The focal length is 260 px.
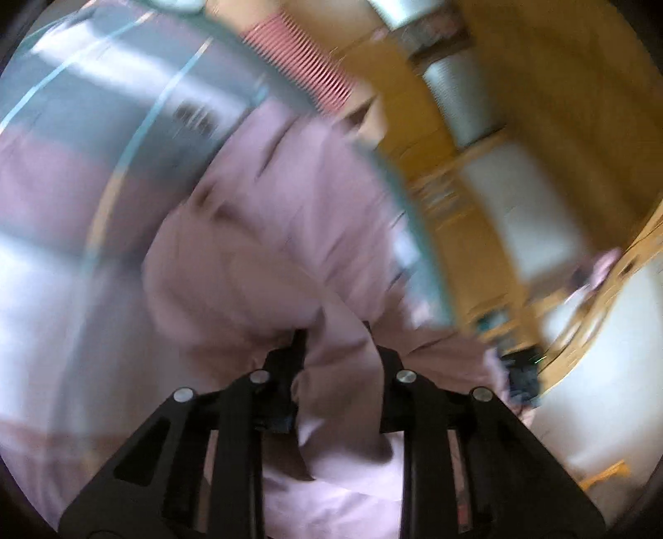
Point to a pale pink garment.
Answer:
(290, 232)

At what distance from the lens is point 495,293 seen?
123.2 cm

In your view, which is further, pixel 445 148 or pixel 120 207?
pixel 445 148

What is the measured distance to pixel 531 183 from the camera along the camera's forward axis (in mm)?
1198

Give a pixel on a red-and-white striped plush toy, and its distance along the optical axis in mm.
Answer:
[298,58], 789 mm

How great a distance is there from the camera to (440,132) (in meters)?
1.501

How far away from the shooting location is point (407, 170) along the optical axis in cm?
181.9

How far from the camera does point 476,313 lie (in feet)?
4.183

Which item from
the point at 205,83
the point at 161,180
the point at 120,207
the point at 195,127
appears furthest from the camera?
the point at 205,83

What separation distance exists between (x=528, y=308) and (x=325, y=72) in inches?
60.73

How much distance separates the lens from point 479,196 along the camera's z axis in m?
1.469

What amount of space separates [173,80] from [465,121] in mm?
1787

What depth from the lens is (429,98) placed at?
4.123 ft

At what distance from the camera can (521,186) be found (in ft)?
4.110

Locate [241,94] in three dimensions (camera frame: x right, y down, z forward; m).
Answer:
(-0.218, -0.410, 0.492)

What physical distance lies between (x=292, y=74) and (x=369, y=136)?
1.672 ft

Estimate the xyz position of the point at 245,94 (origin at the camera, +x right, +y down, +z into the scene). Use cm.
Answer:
(-21.5, -42.3, 51.1)

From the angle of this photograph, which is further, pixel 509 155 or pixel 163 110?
pixel 509 155

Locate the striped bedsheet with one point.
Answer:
[62, 174]

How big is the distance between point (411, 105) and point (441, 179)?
24.86 inches
